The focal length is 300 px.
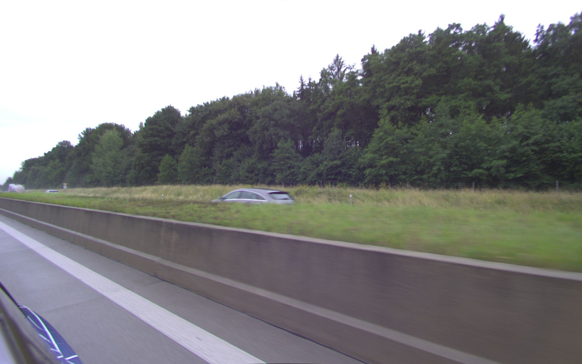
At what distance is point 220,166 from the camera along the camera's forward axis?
6492 cm

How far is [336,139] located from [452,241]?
43.0 meters

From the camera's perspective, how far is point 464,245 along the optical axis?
248 centimetres

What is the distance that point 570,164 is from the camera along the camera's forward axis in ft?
84.2

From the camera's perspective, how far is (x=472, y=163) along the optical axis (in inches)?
1172

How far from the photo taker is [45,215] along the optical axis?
34.5 feet

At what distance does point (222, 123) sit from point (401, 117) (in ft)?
135

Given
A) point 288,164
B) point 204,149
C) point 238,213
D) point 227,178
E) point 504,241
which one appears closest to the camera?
point 504,241

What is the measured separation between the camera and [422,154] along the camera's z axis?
120ft

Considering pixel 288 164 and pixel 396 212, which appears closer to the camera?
pixel 396 212

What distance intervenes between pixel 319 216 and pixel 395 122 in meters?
37.4

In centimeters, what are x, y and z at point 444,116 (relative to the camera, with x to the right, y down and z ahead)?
(1969, -778, 3769)

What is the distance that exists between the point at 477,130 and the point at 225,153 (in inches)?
1900

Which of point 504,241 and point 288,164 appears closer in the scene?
point 504,241

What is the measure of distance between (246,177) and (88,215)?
48.7 meters

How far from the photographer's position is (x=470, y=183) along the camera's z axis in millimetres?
31608

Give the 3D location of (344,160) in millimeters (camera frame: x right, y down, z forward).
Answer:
(8063, -2795, 41734)

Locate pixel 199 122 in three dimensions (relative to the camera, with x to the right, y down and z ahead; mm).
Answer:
(-22342, -14504, 77177)

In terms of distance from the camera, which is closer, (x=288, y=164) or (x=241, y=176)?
(x=288, y=164)

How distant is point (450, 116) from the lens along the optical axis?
39.2 metres

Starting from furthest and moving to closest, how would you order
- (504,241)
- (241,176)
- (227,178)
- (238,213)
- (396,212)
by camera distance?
1. (227,178)
2. (241,176)
3. (238,213)
4. (396,212)
5. (504,241)

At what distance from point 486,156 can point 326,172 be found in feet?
61.4

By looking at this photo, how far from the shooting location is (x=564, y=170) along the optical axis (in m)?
26.6
